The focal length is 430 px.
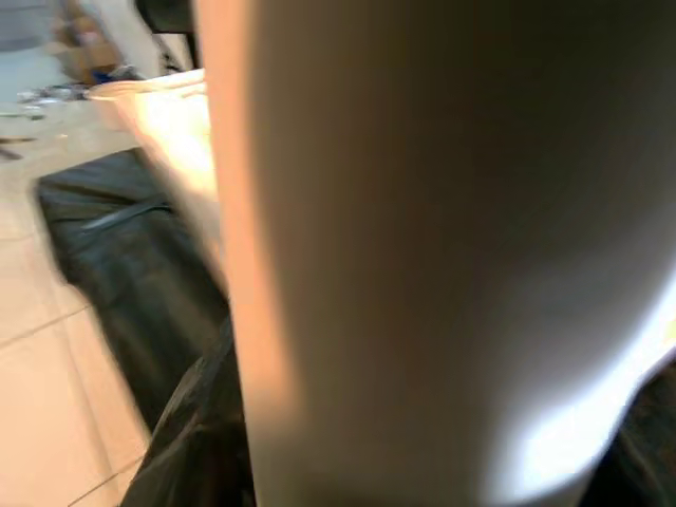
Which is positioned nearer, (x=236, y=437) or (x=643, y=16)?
(x=643, y=16)

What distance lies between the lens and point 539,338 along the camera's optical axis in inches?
2.11

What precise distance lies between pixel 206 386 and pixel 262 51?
5.0cm

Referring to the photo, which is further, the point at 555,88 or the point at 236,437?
the point at 236,437

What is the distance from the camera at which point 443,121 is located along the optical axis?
44 millimetres

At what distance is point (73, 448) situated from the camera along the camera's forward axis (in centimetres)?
77.8

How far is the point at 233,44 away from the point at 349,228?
25mm

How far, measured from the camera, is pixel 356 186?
0.048 m

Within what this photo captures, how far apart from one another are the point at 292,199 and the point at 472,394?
0.035 meters

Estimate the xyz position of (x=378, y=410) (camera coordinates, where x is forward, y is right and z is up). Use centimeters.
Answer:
(5.7, 0.6, -2.2)

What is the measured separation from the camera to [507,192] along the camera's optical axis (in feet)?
0.152

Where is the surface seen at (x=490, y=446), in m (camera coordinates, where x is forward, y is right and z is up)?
(0.061, 0.022, -0.028)

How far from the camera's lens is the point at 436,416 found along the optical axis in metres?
0.057

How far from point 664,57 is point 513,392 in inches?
1.65

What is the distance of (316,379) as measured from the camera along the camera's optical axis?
57 mm

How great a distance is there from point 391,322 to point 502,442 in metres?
0.027

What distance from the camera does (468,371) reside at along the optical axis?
2.14 inches

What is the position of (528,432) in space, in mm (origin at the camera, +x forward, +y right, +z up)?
(60, 27, -26)

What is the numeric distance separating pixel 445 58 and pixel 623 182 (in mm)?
24

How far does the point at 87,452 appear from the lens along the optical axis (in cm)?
77.3
